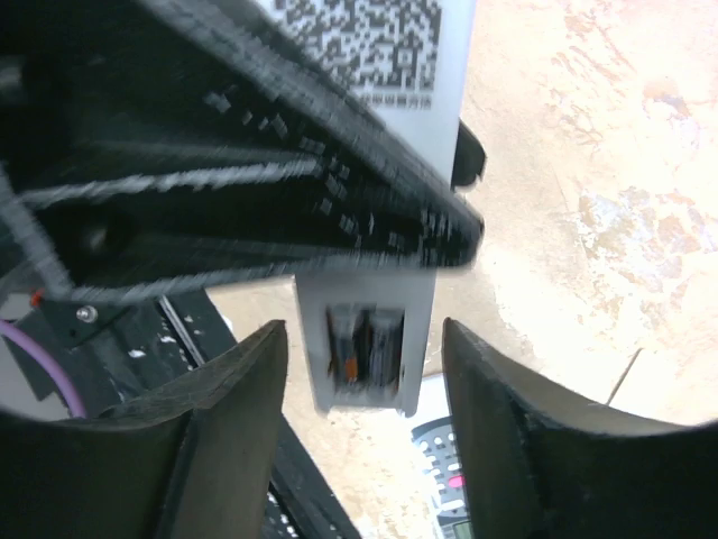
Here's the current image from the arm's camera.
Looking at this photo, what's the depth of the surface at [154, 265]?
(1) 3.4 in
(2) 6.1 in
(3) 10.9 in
(1) 3.4 in
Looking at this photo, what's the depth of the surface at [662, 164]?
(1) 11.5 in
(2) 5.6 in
(1) 11.5 in
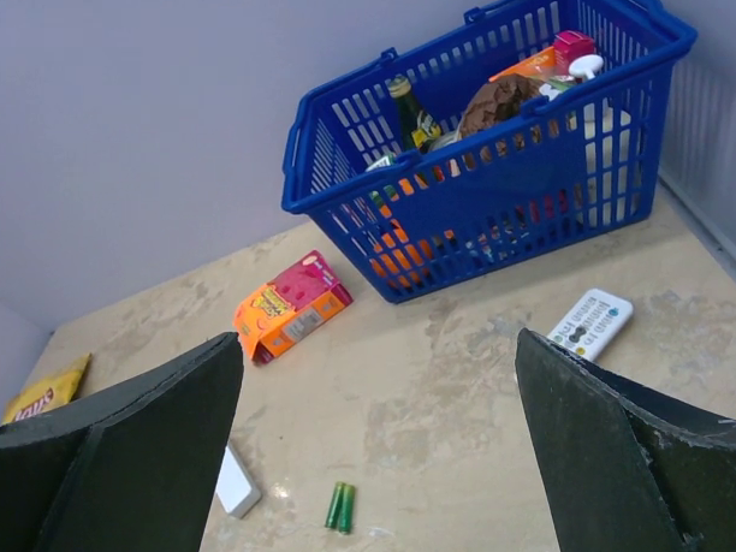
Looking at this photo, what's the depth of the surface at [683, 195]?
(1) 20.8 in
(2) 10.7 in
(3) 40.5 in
(1) 20.8 in
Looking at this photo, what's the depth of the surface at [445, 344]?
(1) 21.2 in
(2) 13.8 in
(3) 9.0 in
(1) 21.2 in
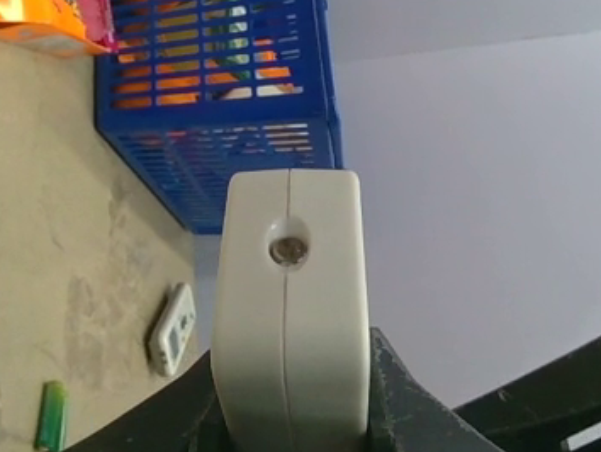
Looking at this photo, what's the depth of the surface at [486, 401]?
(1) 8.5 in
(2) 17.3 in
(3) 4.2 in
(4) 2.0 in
(1) 8.5 in
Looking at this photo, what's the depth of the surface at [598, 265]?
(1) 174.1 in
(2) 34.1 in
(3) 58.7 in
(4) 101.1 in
(2) 34.1 in
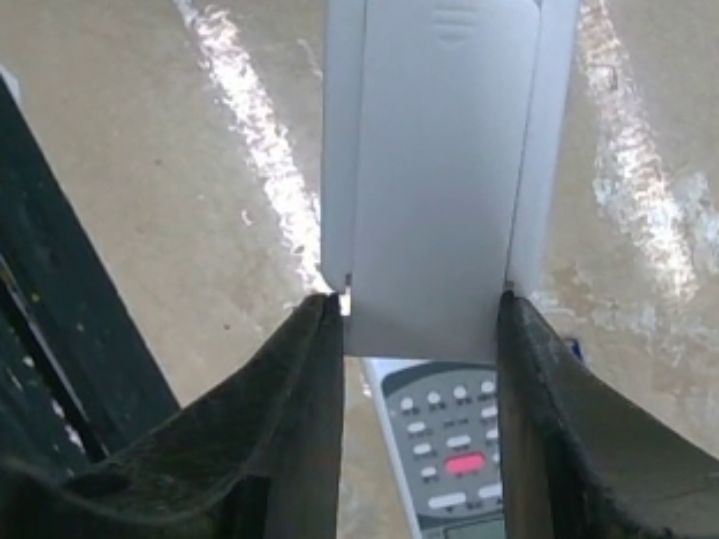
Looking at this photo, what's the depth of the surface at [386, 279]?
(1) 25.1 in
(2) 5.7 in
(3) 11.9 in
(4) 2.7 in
(2) 5.7 in
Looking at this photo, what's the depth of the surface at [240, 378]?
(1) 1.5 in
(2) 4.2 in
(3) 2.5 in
(2) 4.2 in
